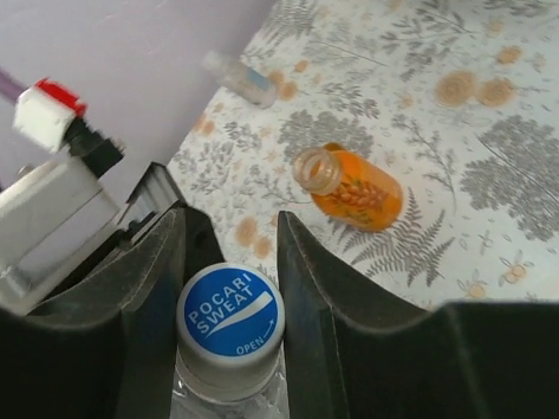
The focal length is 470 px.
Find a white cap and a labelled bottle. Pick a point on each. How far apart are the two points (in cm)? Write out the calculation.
White cap: at (231, 307), depth: about 12.1 cm
Labelled bottle: at (349, 188), depth: about 41.2 cm
Gap across the image: about 10.1 cm
Depth gap = 41.2 - 12.1 = 29.1 cm
Distance = sqrt(gap across the image^2 + depth gap^2) = sqrt(10.1^2 + 29.1^2) = 30.8 cm
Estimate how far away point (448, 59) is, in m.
0.480
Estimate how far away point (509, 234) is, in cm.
37.8
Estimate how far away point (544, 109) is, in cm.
39.3
